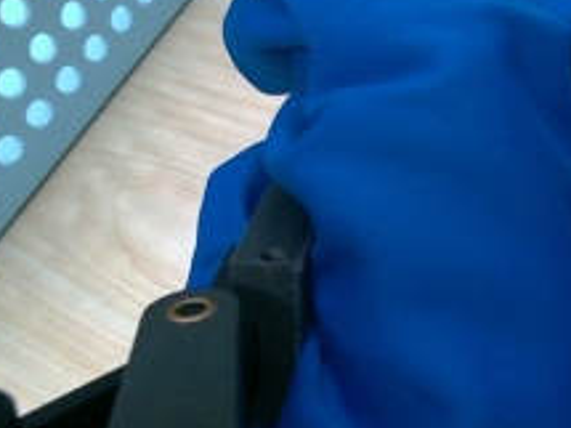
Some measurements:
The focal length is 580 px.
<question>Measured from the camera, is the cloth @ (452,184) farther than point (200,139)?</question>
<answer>No.</answer>
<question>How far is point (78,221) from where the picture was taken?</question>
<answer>Somewhere near 20.5 centimeters.</answer>
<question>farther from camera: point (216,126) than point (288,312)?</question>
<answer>Yes.</answer>
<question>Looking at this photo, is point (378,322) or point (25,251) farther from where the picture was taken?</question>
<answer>That would be point (25,251).</answer>
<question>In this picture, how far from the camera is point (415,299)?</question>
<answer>Around 6.3 centimeters.</answer>
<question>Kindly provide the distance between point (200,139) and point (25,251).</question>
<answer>6.6 centimeters</answer>
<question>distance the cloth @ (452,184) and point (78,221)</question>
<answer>Estimated: 16.5 centimeters.</answer>
